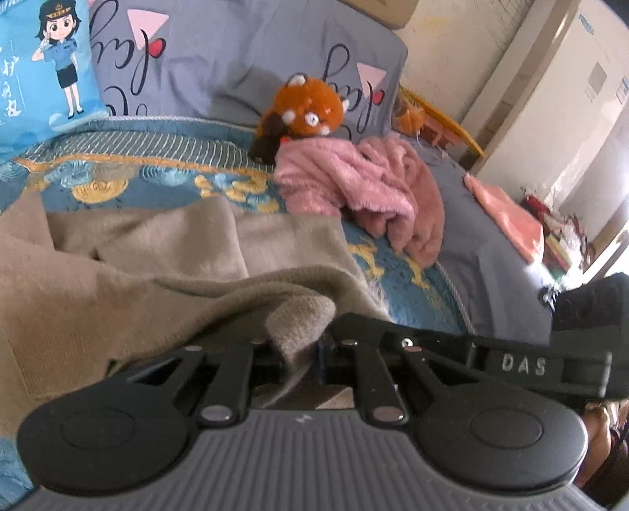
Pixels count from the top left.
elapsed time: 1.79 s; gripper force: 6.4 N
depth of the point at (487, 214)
59 centimetres

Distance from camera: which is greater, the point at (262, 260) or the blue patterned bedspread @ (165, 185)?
the blue patterned bedspread @ (165, 185)

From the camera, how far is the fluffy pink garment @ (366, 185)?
49 centimetres

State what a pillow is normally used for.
A pillow is normally used to support the head while resting or sleeping.

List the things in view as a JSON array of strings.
["black gripper", "beige cloth", "blue patterned bedspread", "fluffy pink garment", "red panda plush toy", "light blue cushion", "grey pillow"]

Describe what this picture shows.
A black gripper is holding a beige cloth over a bed with a blue patterned cover, a fluffy pink item, a red panda plush toy and a light blue cushion.

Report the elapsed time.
The elapsed time is 1.79 s.

